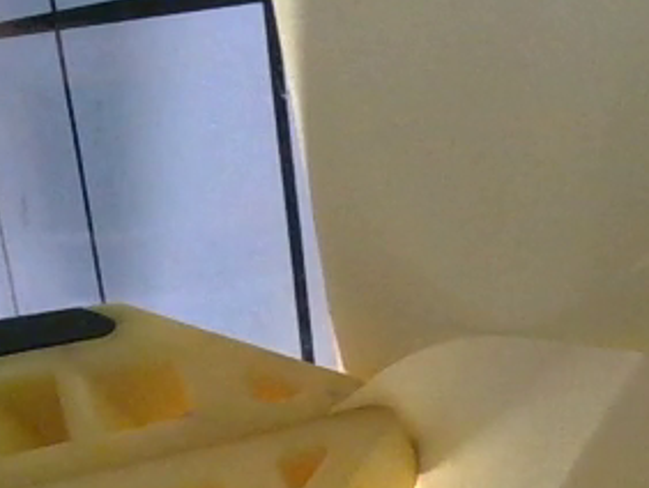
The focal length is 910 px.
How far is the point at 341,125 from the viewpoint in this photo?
114 millimetres

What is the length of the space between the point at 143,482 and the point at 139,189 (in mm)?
96

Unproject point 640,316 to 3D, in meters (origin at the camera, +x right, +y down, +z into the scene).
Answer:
(0.028, 0.006, 0.077)

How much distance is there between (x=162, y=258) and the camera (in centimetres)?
18.2

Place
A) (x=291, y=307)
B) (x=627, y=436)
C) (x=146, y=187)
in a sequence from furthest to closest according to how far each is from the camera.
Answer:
(x=146, y=187)
(x=291, y=307)
(x=627, y=436)

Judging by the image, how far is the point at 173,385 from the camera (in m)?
0.112

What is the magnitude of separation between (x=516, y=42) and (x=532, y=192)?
14mm

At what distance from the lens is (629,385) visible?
0.079 m

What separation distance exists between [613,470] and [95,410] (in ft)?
0.191

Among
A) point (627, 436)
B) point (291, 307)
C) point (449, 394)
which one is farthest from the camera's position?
point (291, 307)

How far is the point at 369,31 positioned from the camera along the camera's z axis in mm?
105

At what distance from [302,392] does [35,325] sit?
34 millimetres

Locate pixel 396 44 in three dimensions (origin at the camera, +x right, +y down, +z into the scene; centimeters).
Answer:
(0.8, -2.2, 10.2)

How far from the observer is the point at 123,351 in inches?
4.44

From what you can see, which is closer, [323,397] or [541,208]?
[541,208]

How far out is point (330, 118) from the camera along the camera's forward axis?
11.6cm

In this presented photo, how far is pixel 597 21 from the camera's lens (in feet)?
0.248

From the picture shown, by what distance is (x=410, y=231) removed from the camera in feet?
0.348

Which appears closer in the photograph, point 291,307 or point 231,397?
point 231,397

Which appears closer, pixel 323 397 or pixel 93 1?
pixel 323 397

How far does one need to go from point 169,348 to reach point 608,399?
0.055 m

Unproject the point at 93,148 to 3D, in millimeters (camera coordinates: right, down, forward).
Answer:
(-49, -20, 205)

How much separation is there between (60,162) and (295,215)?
116 millimetres
